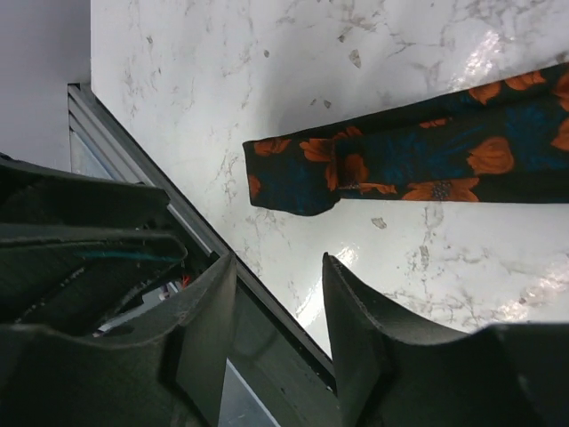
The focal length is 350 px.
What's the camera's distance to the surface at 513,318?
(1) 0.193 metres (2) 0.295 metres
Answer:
1
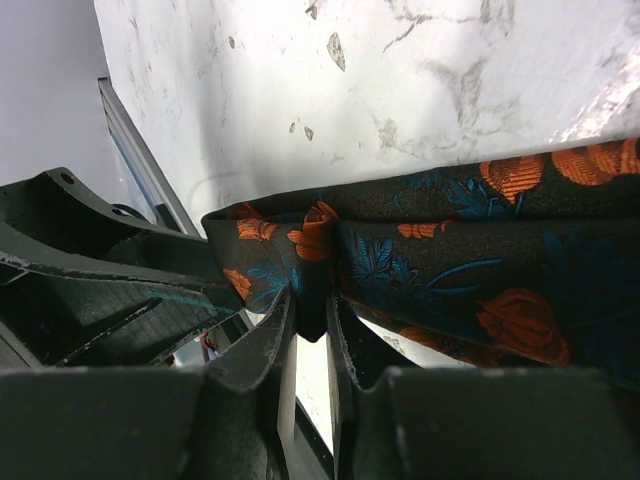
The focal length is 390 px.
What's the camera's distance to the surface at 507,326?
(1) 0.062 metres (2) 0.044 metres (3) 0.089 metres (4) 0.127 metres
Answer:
3
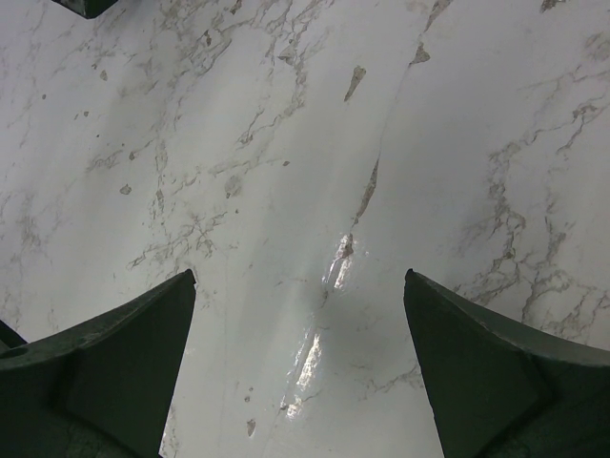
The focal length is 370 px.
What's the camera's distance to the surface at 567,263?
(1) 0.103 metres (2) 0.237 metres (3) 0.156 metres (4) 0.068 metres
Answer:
3
